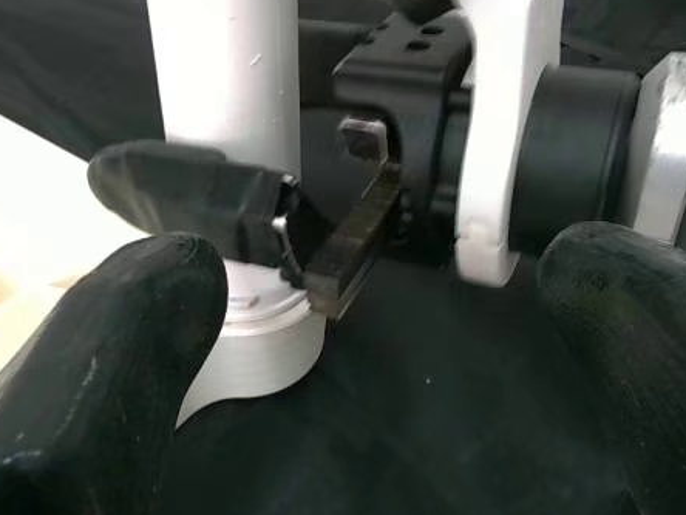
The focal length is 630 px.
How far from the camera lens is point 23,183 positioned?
0.269 metres

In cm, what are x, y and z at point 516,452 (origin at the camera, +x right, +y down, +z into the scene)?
(5.3, 5.9, 19.6)

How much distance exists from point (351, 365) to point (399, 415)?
0.024m

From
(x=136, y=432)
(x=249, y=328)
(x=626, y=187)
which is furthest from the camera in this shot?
(x=249, y=328)

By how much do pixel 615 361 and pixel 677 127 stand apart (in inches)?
2.05

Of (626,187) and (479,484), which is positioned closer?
(626,187)

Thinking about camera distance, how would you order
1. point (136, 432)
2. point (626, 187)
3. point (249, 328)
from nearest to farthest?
point (136, 432)
point (626, 187)
point (249, 328)

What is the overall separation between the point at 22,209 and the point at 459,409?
190 mm

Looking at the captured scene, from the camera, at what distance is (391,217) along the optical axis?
0.144 m

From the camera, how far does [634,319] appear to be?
0.077m

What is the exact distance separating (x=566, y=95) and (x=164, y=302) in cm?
9.4

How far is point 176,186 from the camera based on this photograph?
5.82 inches

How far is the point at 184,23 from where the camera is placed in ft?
0.478

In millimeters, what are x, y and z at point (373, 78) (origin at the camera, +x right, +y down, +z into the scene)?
(7, -41, 141)

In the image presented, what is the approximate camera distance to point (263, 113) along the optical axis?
0.158 metres

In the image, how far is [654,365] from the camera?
7.3 centimetres

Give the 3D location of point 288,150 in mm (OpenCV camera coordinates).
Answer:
(-15, -29, 170)

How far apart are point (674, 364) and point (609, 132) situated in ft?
0.218

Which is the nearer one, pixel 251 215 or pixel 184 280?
pixel 184 280

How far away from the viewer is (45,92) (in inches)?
12.77

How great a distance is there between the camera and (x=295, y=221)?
13.4 centimetres

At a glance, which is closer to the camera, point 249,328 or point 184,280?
point 184,280
